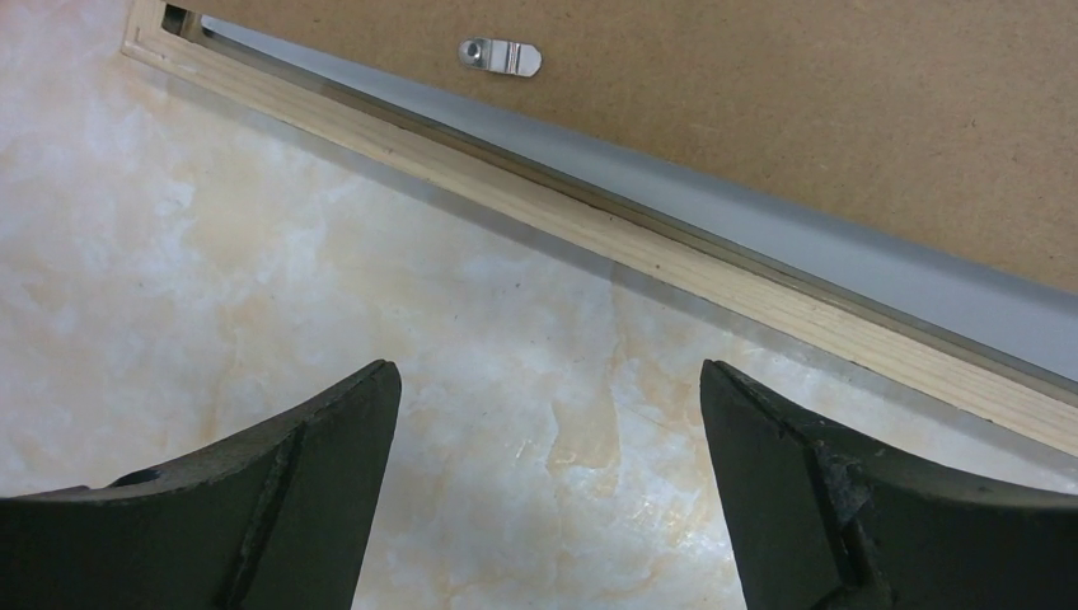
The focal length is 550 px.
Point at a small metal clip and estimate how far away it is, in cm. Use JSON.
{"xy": [496, 56], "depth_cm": 13.8}
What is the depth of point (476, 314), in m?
0.223
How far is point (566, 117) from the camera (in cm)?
14.1
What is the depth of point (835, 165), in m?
0.132
